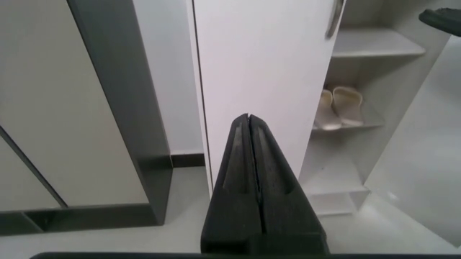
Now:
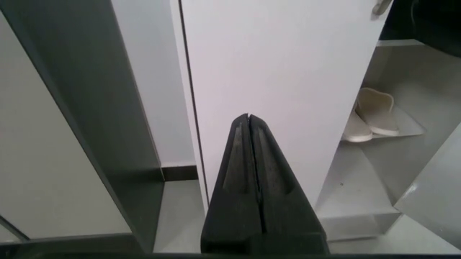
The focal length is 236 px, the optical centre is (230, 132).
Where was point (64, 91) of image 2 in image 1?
[111, 87]
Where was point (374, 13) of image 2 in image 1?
[327, 35]
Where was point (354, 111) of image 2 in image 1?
[329, 106]
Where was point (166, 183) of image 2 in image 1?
[174, 169]
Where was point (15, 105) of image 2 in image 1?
[77, 97]
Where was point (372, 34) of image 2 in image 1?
[327, 49]
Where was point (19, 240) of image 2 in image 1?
[60, 207]
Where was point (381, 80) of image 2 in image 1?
[355, 81]
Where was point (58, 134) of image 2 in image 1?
[104, 119]
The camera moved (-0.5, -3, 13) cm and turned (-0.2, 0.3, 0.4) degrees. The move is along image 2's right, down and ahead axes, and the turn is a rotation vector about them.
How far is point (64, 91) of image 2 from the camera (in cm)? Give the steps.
Match in image 1: (111, 87)
Lens distortion: small
Without the rotation = (111, 87) rotated by (0.2, -0.3, -0.4) degrees = (109, 87)
Disparity in x = 109 − 64 = 45 px
Pixels from centre = 109 − 230 = -121 px
Depth = (focal length × move right − pixels from centre × move ahead) ÷ disparity = (236 × (-0.5) − (-121) × 13) ÷ 45 = (-118 − (-1573)) ÷ 45 = 1455 ÷ 45 = 32.3 cm
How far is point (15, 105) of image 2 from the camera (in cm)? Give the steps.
Match in image 1: (77, 97)
Lens distortion: too large to triangulate
Depth by eye ≈ 30.8 cm
